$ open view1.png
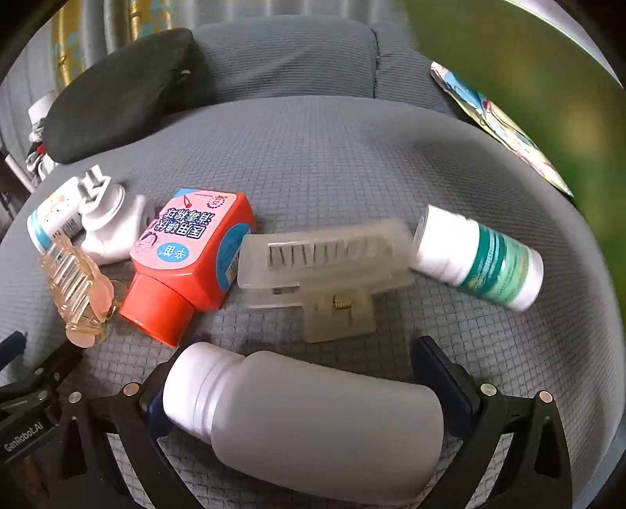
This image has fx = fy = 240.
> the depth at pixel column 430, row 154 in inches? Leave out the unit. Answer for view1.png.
9.3
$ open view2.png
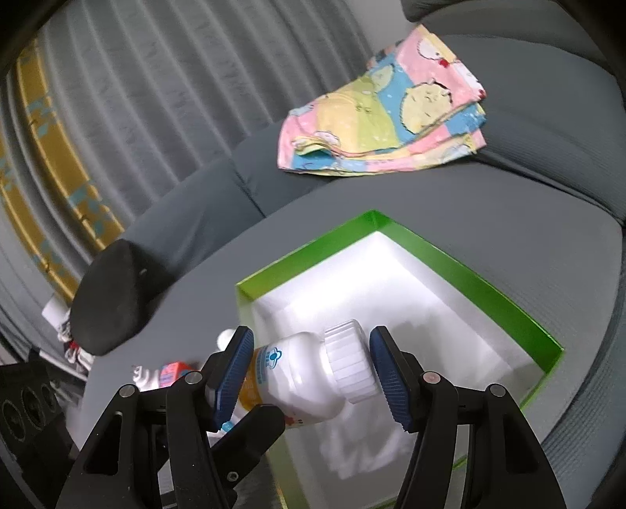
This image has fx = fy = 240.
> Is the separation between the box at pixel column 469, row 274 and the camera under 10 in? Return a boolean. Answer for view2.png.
True
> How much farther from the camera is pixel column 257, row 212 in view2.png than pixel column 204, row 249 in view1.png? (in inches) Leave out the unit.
21.4
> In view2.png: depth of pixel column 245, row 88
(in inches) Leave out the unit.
31.8
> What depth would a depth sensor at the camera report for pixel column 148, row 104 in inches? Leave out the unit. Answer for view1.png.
8.9
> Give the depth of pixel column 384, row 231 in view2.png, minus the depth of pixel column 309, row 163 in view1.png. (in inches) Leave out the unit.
4.0
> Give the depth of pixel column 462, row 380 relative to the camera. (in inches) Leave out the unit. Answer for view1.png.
2.6
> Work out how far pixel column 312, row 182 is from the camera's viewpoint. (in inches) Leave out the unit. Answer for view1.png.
6.7
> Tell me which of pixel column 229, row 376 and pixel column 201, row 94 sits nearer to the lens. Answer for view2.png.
pixel column 229, row 376
